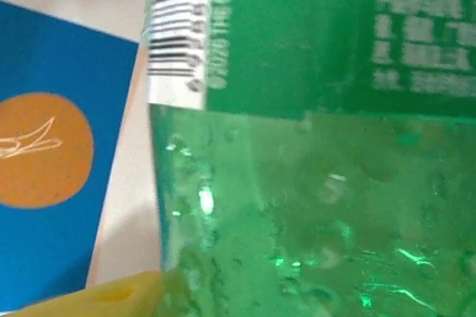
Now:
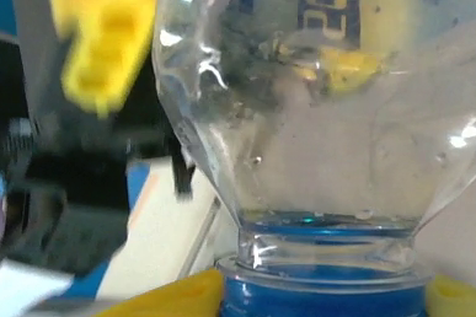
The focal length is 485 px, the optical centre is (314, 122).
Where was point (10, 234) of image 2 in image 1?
out of view
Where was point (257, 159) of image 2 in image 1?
out of view
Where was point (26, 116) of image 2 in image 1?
out of view
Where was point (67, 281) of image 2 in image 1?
out of view
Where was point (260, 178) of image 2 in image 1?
out of view
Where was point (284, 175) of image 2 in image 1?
out of view
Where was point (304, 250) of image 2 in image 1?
out of view
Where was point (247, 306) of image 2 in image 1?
on the gripper
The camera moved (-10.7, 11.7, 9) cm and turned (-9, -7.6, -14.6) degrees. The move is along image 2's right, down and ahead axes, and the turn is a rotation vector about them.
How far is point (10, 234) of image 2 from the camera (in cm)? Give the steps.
Same point in image 1: out of view, so can't triangulate
Depth by eye ≈ 28.0 cm
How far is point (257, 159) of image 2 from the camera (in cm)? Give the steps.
Same point in image 1: out of view, so can't triangulate
Depth by eye ≈ 7.7 cm
